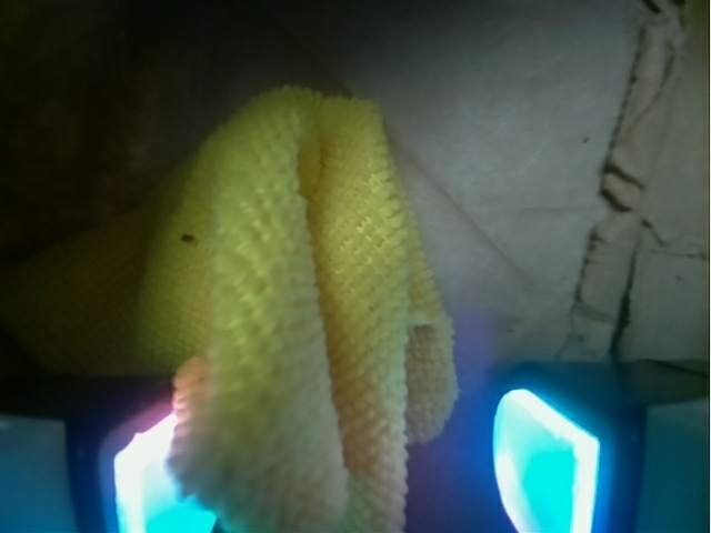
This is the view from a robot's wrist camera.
Check: pixel (539, 134) nearer than 0.1 m to camera?
Answer: yes
what is distance of pixel (649, 344) to the camera
[meters] Tell me briefly.
Answer: 0.069 m or so.
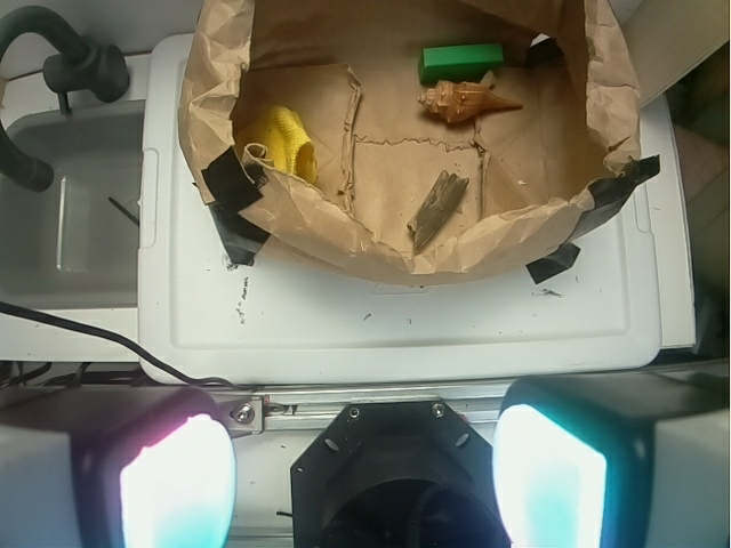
Check: pixel (536, 71) nearer than 0.2 m to camera?
Answer: no
what is distance of pixel (62, 86) to the camera
[meters] Tell me briefly.
Answer: 0.296 m or so.
